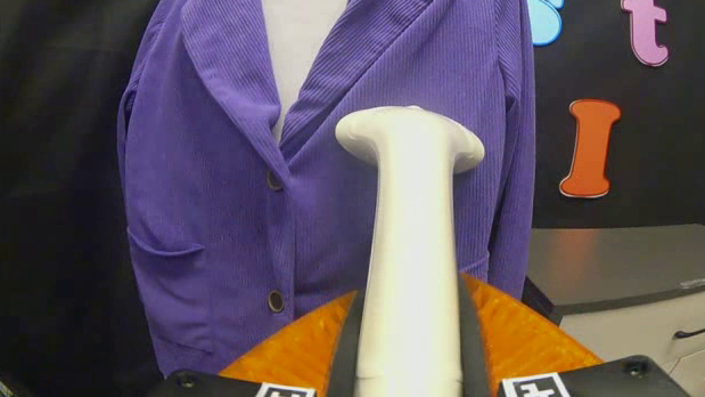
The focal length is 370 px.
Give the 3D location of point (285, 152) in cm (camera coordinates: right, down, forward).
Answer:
(-6.0, -4.5, 32.2)

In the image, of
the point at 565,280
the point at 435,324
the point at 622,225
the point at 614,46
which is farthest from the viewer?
the point at 622,225

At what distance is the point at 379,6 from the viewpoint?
11.88 inches

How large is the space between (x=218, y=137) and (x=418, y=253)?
0.266 metres

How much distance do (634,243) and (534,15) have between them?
761mm

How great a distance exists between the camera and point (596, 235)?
53.9 cm

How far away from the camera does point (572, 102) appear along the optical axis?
85.9cm

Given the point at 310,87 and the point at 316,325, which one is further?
the point at 310,87

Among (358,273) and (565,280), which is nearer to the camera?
(358,273)

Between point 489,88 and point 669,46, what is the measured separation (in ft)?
3.390

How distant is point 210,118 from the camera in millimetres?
330

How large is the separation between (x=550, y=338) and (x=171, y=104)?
0.389m

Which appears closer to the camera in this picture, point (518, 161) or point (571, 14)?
point (518, 161)

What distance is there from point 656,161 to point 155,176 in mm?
1201

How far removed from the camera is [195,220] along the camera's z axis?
355 mm

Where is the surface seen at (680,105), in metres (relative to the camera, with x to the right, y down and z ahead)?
(0.990, -0.280, 0.776)

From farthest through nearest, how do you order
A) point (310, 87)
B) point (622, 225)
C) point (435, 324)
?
1. point (622, 225)
2. point (310, 87)
3. point (435, 324)

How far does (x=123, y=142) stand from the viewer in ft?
1.188

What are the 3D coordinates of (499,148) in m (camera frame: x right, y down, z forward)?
(0.126, -0.047, 0.302)

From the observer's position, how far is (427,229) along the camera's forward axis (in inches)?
5.37

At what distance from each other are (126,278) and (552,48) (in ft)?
4.879

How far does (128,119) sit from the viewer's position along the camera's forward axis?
36.0 centimetres

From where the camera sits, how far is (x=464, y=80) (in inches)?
11.83
